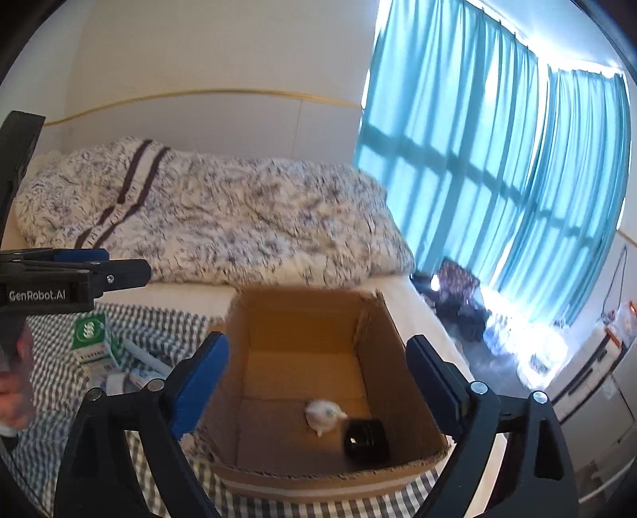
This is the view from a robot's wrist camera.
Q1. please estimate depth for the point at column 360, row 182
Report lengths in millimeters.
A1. 838

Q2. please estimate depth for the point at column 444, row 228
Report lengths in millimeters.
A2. 1588

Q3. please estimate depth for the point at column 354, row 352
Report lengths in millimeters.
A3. 439

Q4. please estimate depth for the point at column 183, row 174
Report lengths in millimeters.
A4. 839

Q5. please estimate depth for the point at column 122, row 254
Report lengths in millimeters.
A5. 511

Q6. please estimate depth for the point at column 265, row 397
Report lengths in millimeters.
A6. 341

